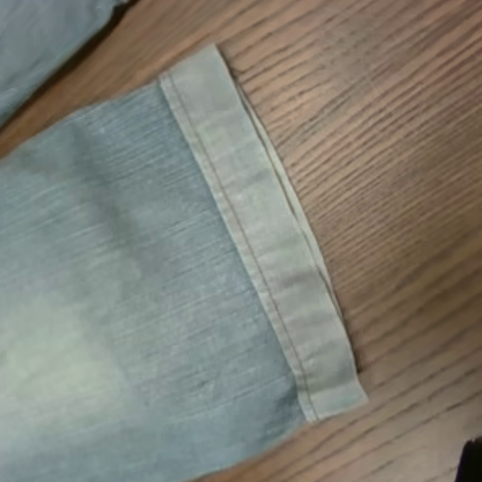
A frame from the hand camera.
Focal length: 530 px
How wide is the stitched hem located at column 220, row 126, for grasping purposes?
38 mm

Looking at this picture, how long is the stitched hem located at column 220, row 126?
206 mm

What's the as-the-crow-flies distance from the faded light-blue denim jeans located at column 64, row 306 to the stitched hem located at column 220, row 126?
142 mm

